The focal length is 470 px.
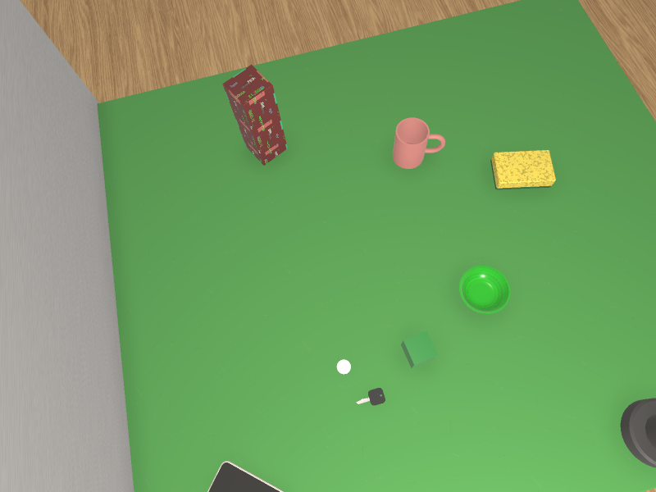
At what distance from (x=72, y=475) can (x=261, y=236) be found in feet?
1.64

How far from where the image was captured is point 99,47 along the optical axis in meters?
2.09

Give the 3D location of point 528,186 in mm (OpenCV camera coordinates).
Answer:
(402, -119, 948)

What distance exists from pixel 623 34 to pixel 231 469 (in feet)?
7.26

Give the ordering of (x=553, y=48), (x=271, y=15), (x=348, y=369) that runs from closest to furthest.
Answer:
(x=348, y=369) < (x=553, y=48) < (x=271, y=15)

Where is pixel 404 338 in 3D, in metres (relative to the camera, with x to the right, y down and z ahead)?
(0.139, 0.168, 0.859)

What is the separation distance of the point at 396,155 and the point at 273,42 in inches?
52.85

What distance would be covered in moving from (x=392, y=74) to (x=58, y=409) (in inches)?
35.90

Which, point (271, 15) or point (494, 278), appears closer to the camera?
point (494, 278)

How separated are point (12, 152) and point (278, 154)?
48.2cm

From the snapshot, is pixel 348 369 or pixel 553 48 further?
pixel 553 48

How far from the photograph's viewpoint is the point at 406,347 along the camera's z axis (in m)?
0.81

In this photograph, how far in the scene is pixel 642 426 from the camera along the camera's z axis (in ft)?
2.47

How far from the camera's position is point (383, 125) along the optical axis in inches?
40.55

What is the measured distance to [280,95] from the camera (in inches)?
42.31

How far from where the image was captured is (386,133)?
102.3 cm

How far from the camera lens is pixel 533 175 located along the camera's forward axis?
93.4cm

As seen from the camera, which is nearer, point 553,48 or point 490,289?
point 490,289

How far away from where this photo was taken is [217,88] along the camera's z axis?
1.09 metres

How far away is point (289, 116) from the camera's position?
1052mm

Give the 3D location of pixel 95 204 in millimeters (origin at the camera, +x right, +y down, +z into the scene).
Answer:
(-461, -82, 938)

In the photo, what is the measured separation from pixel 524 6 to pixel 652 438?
3.152 feet

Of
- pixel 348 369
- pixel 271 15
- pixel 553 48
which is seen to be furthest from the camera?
pixel 271 15
